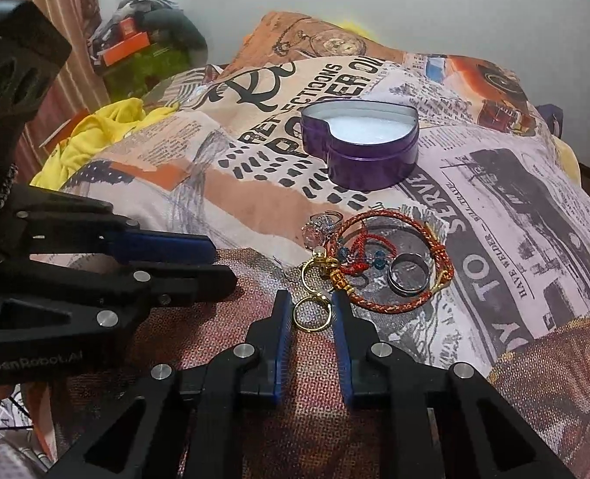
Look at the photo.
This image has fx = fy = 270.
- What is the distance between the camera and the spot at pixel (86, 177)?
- Looks like 178 mm.
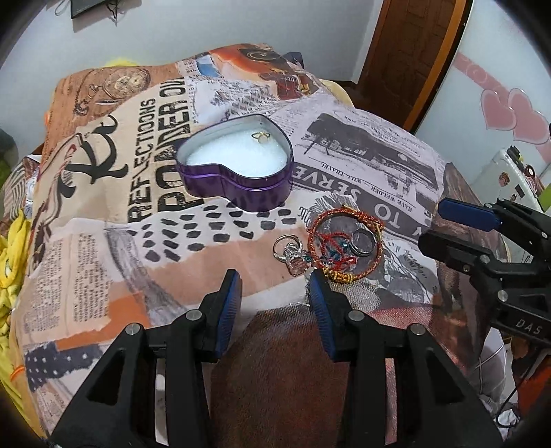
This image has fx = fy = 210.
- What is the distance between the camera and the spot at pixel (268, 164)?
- Looks like 163 mm.
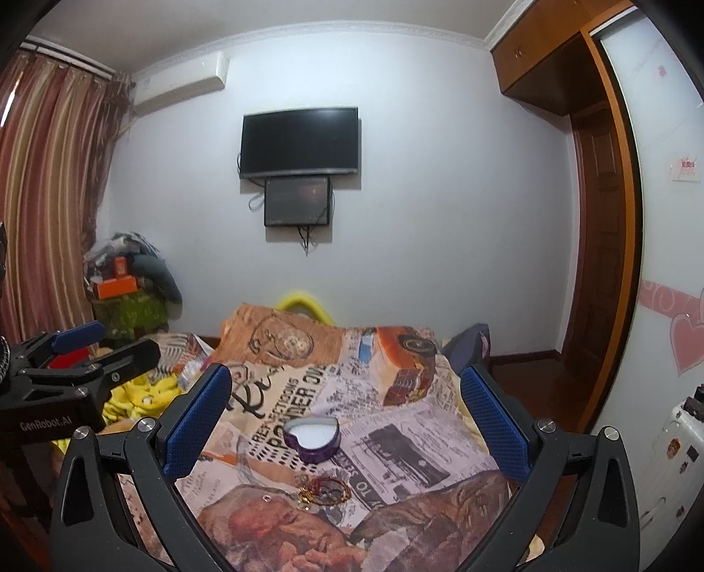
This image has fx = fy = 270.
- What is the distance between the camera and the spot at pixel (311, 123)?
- Looks like 1409 mm.
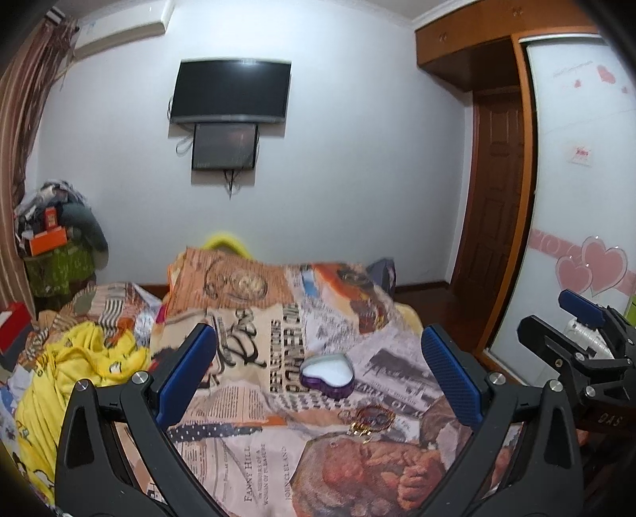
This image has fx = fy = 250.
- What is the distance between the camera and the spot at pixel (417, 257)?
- Looks like 2080 mm.
